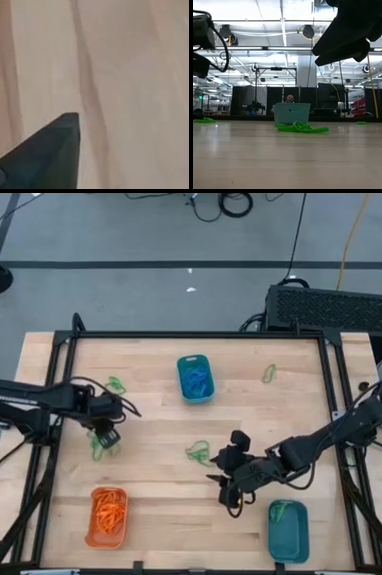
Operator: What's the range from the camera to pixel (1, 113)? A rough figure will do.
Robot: 245 millimeters
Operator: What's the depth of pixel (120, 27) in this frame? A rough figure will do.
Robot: 263 millimeters
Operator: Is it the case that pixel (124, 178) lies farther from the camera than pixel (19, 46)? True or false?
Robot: false
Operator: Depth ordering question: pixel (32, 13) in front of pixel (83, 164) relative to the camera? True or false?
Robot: false
